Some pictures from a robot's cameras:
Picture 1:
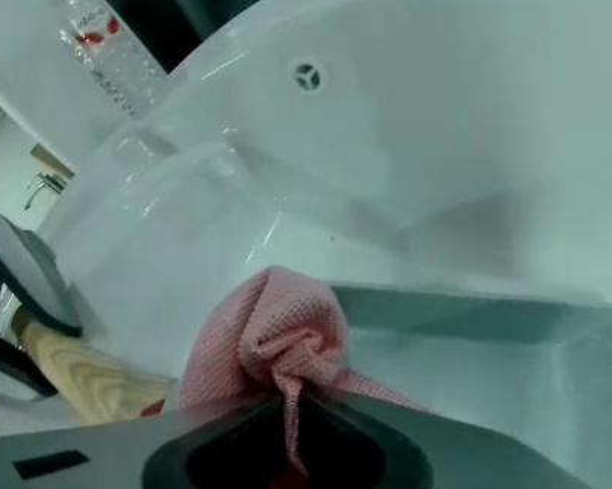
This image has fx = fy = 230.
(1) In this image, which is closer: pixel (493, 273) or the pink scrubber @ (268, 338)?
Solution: The pink scrubber @ (268, 338)
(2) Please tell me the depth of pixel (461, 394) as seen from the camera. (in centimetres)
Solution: 8.8 cm
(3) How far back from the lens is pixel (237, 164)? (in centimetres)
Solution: 20.2 cm
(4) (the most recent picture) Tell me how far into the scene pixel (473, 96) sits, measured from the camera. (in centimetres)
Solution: 8.7 cm
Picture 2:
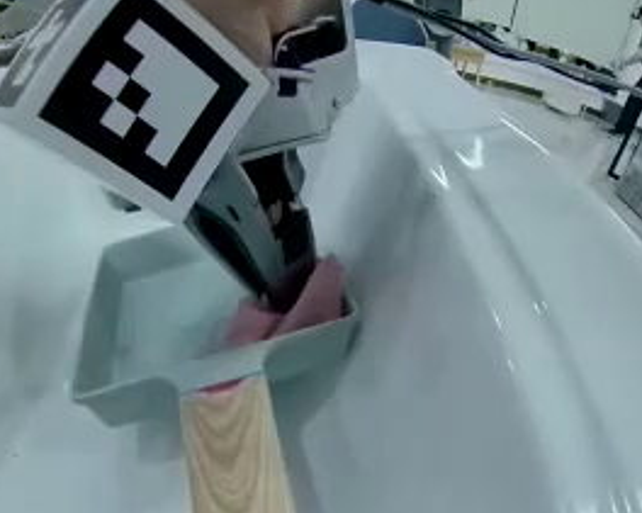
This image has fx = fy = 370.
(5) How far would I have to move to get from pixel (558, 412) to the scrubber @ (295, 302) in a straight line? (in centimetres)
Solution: 15.0 cm
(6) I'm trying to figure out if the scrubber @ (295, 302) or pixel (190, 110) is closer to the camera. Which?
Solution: Pixel (190, 110)
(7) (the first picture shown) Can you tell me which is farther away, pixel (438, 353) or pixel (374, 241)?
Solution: Pixel (374, 241)
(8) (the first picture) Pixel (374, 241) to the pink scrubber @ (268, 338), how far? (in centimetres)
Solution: 11.7 cm
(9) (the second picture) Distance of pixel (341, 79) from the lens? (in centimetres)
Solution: 19.7 cm
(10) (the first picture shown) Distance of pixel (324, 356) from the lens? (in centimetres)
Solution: 10.1 cm
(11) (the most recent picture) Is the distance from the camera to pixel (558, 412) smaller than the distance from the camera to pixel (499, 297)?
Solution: Yes
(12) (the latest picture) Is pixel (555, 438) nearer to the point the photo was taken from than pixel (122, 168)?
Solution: Yes
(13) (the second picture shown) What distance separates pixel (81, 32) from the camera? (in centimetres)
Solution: 9.5 cm
